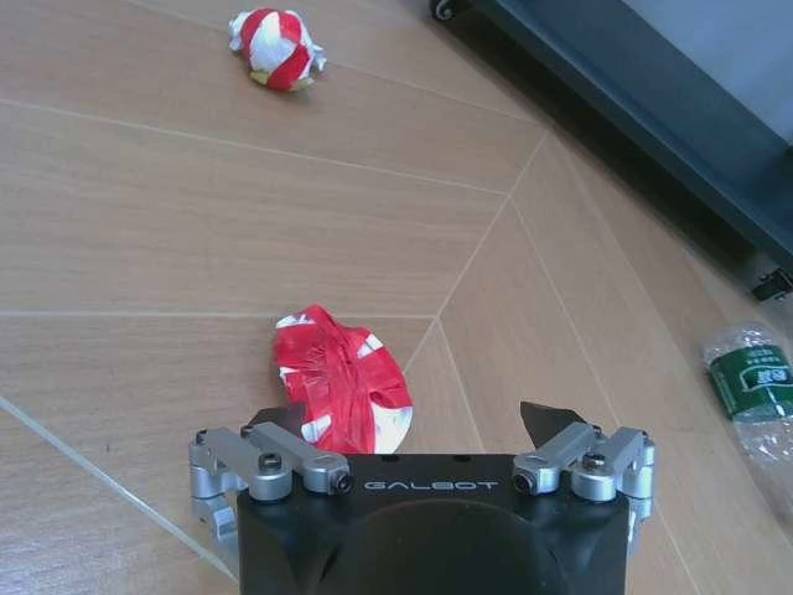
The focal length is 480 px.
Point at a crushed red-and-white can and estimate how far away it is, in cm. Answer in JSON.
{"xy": [343, 383], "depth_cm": 24.1}
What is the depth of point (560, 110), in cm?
65.3
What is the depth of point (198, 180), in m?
0.309
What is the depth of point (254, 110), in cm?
36.9
